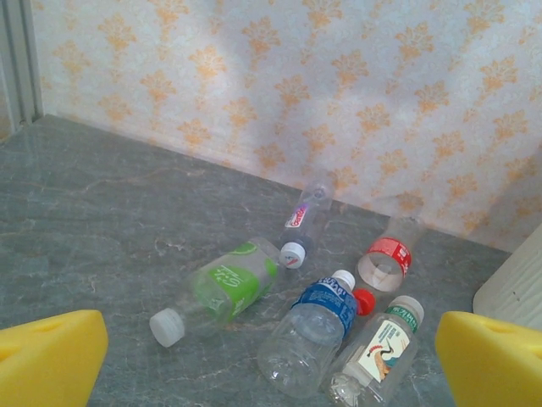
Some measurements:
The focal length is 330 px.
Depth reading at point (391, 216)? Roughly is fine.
65 cm
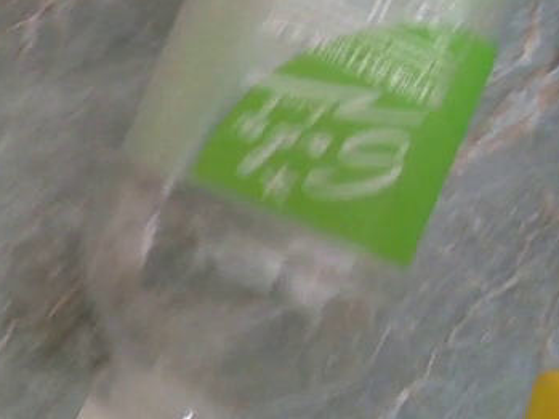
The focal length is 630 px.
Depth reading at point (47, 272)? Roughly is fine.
15 cm
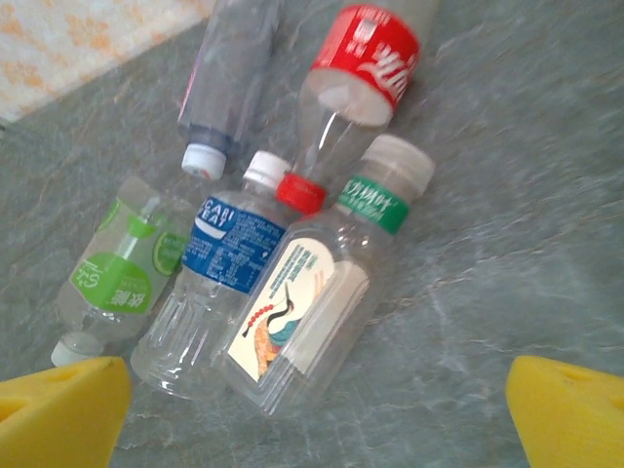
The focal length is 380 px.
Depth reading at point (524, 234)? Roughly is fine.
21 cm
